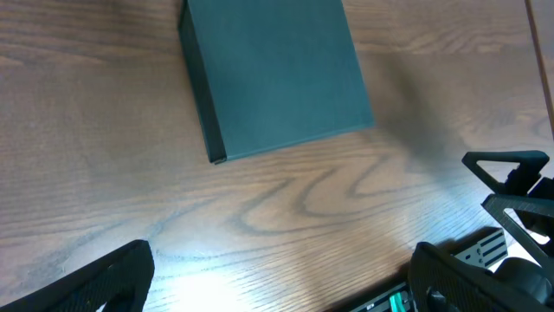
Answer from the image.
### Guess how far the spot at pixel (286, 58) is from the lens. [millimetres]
~323 mm.

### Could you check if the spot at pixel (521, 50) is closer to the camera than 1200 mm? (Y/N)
Y.

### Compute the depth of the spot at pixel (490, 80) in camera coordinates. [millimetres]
~650 mm.

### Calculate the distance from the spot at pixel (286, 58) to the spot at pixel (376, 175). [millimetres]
~265 mm.

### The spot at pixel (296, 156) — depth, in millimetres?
~416 mm.

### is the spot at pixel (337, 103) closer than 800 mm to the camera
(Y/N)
Y.

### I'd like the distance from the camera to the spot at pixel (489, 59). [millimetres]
~656 mm.

